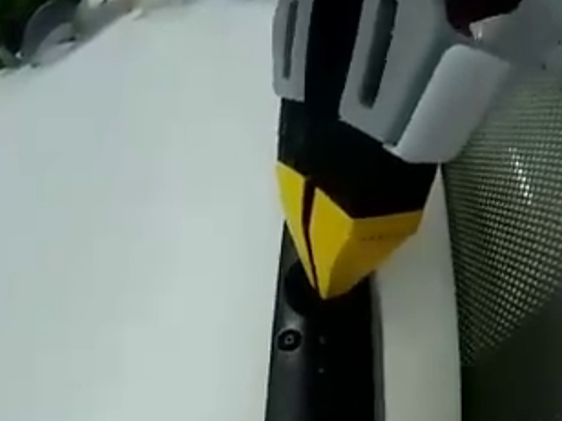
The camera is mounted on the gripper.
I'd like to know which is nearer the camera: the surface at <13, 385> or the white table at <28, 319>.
The surface at <13, 385>, I think.
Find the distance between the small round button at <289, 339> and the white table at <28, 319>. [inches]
~5.6 inches
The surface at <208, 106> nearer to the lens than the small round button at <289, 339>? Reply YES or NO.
NO.
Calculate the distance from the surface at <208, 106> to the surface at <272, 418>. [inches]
I get 8.7 inches.
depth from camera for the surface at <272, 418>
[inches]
I'd say 4.5 inches.
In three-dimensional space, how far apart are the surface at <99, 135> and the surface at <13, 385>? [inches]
About 7.5 inches.
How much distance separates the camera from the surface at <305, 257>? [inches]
About 5.2 inches from the camera.
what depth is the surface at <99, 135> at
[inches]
The depth is 10.7 inches.
